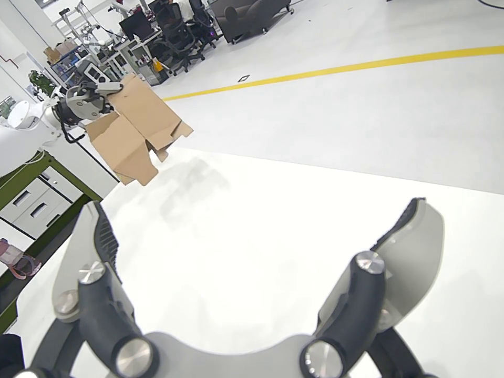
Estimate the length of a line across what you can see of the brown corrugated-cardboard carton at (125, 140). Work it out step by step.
Real size: about 15.7 cm
Edge pixels: (105, 161), (164, 102)
Size in pixels = sqrt((164 - 105)^2 + (161 - 102)^2) = 83 px
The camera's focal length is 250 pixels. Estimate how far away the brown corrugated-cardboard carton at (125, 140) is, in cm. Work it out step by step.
Distance = focal length * real size / size in pixels = 250 * 15.7 / 83 = 47.3 cm
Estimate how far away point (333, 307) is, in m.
0.072
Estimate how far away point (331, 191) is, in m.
0.381
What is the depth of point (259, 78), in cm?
246.1
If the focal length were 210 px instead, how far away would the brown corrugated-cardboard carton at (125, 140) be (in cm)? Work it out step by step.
Distance = focal length * real size / size in pixels = 210 * 15.7 / 83 = 39.7 cm
